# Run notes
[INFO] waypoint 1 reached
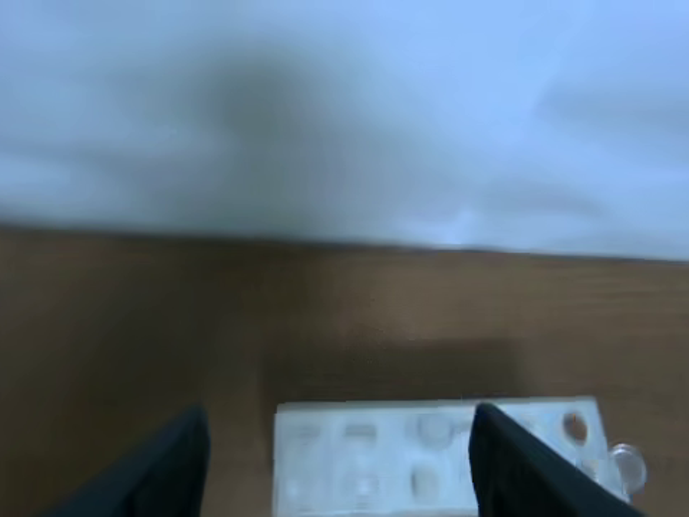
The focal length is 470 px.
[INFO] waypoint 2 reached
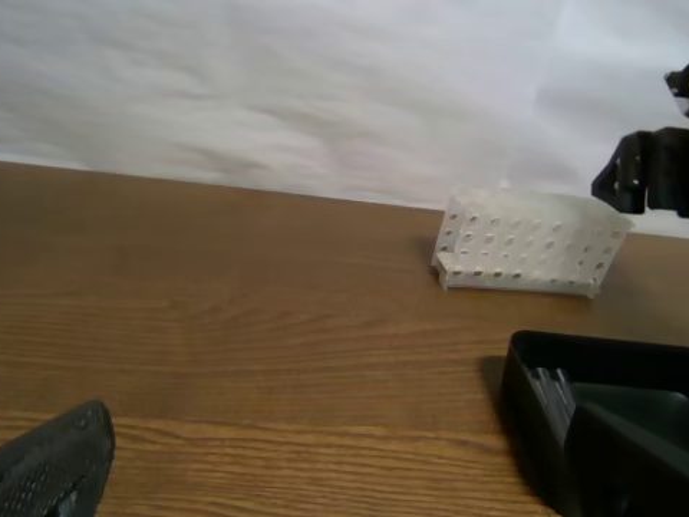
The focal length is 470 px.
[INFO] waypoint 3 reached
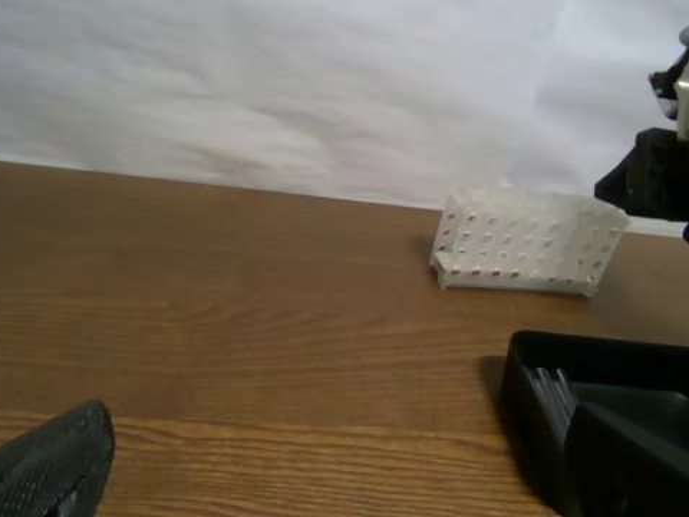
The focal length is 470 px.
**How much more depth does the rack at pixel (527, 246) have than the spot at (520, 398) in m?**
0.143

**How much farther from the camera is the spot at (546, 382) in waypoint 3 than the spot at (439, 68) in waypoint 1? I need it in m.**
0.130

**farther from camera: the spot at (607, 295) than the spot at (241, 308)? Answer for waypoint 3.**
yes

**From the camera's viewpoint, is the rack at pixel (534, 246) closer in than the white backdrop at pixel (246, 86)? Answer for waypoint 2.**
yes

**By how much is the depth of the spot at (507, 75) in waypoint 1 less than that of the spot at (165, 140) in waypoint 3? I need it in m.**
0.341

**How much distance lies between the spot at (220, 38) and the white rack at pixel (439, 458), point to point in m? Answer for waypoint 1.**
0.234

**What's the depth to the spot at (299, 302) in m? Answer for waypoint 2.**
0.424

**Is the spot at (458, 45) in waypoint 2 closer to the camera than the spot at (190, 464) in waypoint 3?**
no

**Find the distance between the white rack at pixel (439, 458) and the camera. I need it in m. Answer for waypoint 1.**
0.238

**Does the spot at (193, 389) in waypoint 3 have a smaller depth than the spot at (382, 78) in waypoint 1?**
no

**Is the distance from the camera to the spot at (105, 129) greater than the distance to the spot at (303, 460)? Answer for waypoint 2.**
yes

